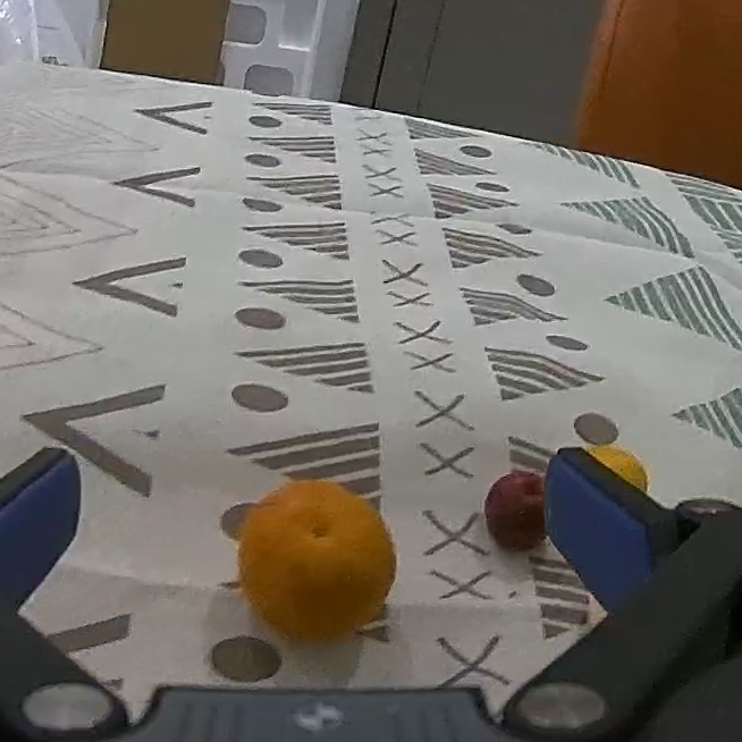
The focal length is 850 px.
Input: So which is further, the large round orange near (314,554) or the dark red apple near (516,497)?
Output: dark red apple
